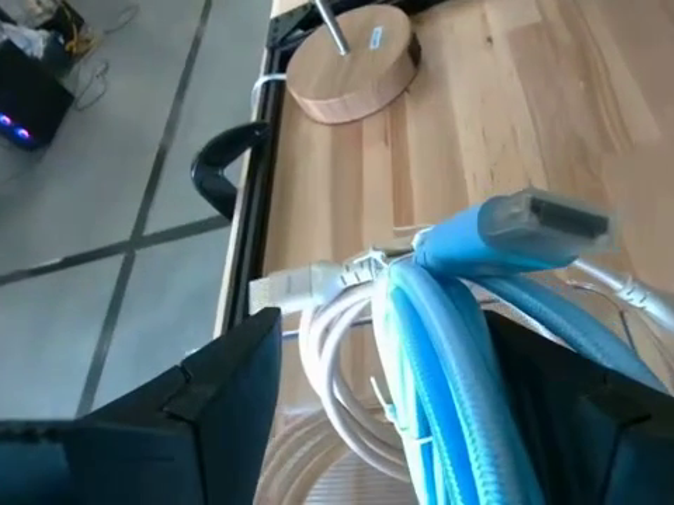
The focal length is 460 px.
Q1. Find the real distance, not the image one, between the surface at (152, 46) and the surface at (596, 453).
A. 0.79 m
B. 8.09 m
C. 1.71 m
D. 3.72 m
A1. D

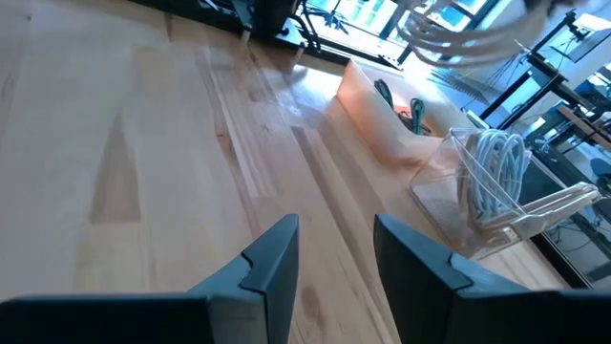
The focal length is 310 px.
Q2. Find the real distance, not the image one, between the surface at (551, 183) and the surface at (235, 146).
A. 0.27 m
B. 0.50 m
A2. B

